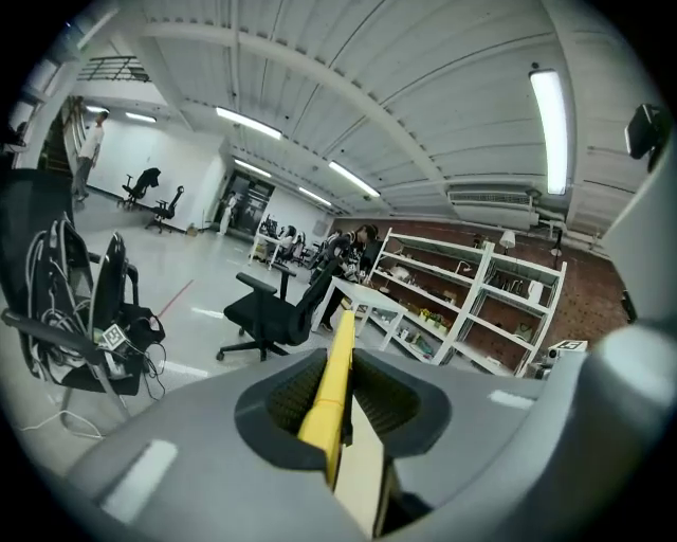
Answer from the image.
Could you tell me how far apart the point at (214, 285) and the point at (459, 186) really are? (in m) Return JSON.
Answer: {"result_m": 4.0}
Could you tell me how far apart the point at (465, 233) and the point at (416, 289) really are? (in m) Return JSON.
Answer: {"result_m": 1.5}
Could you tell me how far apart the point at (311, 176) and the point at (231, 266) really are? (in m) Return JSON.
Answer: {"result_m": 3.4}
The point at (231, 266) is how far from the camera? (in m) Return JSON.
Answer: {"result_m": 2.8}
If I'm looking through this camera, how far away is the point at (214, 285)? (in m) Return JSON.
Answer: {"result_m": 1.9}
